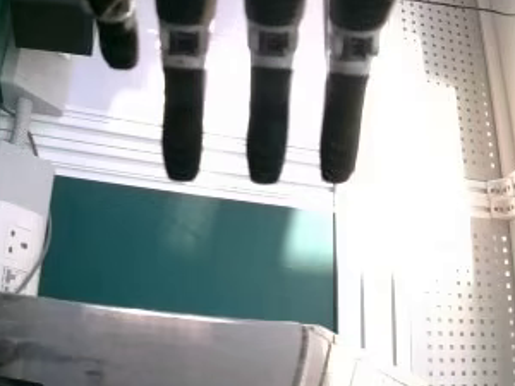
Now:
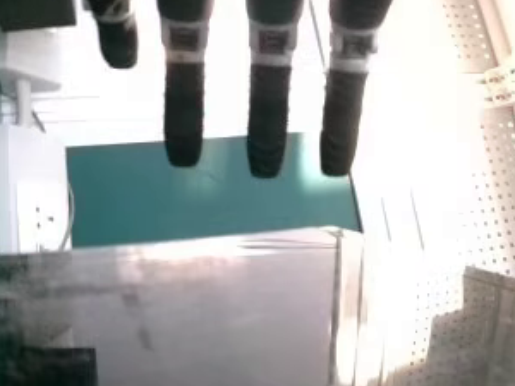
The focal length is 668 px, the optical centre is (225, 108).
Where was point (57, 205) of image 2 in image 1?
[34, 232]
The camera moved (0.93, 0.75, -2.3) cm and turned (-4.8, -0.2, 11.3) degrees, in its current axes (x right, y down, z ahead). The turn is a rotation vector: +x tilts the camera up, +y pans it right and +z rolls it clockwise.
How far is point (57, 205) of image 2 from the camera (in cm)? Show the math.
In image 1: (34, 232)
Lens distortion: too large to triangulate
Depth ≈ 88.6 cm
